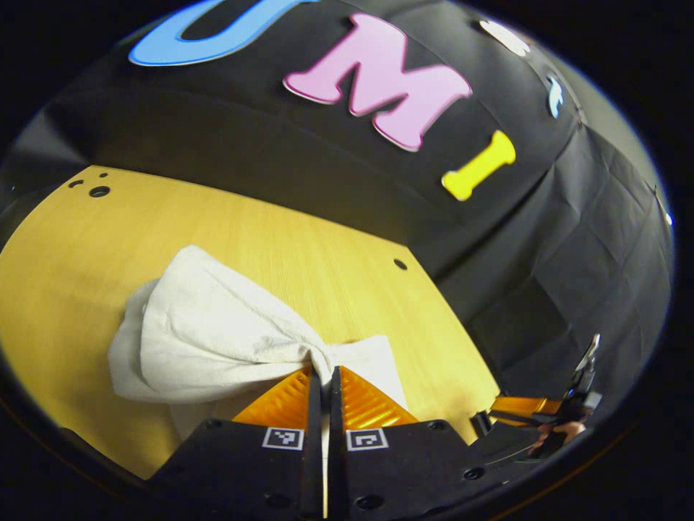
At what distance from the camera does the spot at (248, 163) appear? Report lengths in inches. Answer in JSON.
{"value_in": 17}
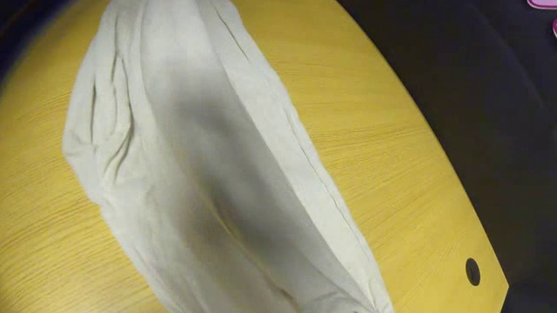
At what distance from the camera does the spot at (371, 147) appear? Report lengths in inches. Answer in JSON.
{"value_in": 15}
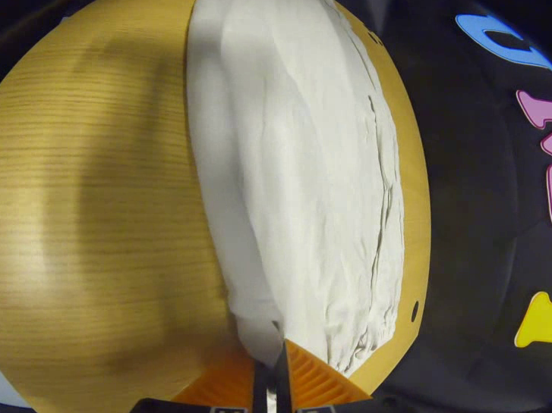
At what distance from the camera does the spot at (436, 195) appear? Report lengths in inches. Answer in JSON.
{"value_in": 23}
